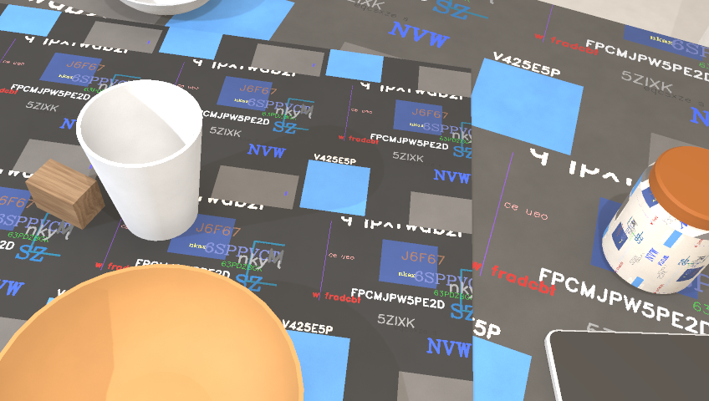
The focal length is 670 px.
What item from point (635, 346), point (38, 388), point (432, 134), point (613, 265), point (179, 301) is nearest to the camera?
point (38, 388)

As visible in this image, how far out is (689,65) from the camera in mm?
750

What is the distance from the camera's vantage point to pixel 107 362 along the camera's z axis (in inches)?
18.45

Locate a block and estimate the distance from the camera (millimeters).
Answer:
(65, 193), 524 millimeters

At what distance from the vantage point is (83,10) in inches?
28.17

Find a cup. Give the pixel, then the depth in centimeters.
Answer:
(143,138), 53.9 centimeters

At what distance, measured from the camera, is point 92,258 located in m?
0.529

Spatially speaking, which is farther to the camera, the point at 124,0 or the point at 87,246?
the point at 124,0

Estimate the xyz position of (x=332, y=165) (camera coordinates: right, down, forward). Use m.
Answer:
(-0.020, -0.032, 0.611)

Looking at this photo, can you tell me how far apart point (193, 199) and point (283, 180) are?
94 mm

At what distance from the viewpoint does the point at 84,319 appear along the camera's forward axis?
1.517 feet

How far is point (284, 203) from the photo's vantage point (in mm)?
579

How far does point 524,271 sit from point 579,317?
56mm

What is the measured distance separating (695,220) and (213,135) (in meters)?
0.408

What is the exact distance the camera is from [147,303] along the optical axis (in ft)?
1.568

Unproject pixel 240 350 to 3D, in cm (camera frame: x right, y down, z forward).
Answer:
(-8.1, 10.6, 47.3)

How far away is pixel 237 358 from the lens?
47.3 centimetres

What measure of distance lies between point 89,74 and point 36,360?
0.318 m

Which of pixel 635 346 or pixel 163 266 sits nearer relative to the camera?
pixel 163 266
